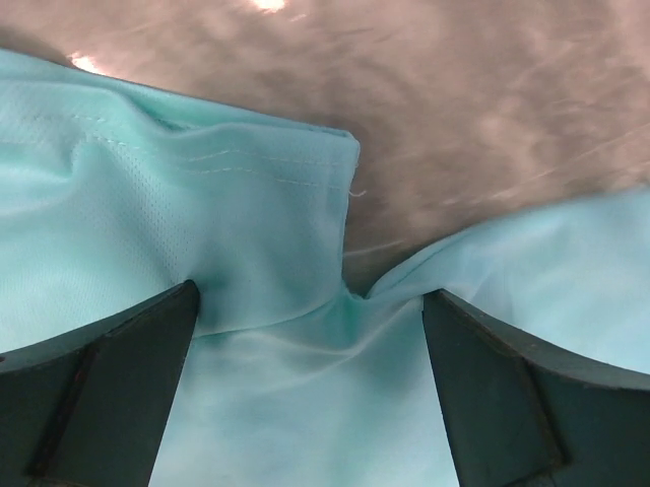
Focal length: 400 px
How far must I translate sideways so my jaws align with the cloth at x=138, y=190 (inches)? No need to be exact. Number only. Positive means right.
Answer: -2
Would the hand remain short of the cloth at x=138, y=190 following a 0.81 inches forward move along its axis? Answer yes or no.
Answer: no
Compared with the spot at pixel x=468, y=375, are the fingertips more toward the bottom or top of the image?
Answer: top
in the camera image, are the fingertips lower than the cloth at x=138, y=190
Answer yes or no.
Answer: yes
